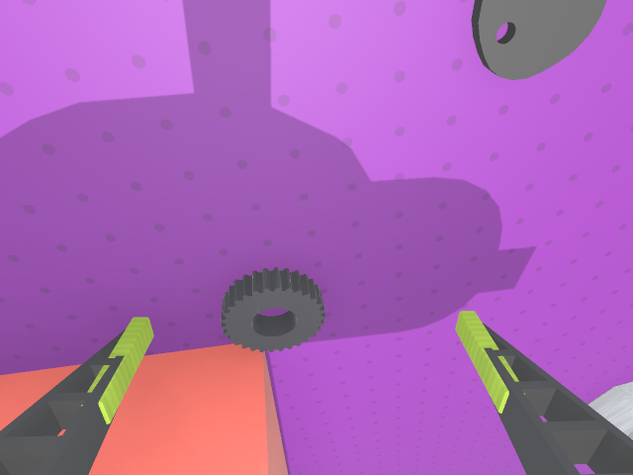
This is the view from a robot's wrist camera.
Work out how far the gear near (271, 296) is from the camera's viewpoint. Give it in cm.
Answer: 10.7 cm
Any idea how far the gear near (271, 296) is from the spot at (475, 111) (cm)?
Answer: 7.3 cm
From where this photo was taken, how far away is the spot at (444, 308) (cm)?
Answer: 13.9 cm
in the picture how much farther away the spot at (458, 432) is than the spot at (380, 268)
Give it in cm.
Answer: 10.9 cm
